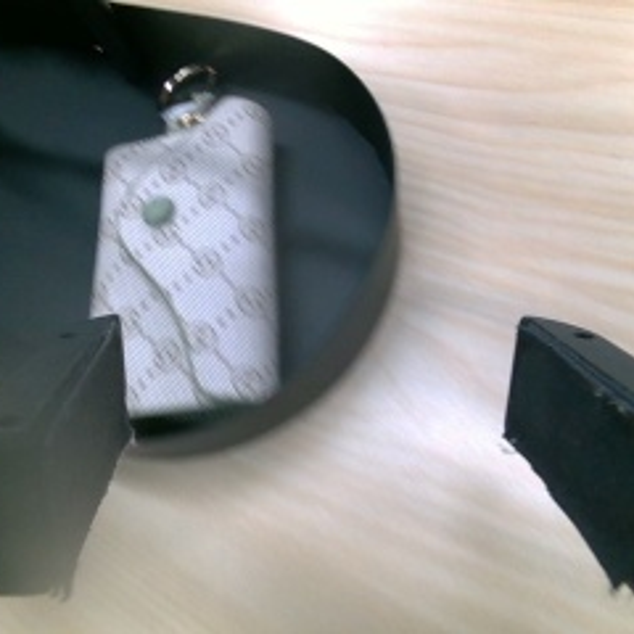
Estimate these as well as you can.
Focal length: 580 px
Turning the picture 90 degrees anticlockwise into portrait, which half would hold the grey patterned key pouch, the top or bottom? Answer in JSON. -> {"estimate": "bottom"}
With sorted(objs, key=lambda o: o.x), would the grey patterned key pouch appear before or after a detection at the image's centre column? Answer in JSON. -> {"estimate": "before"}
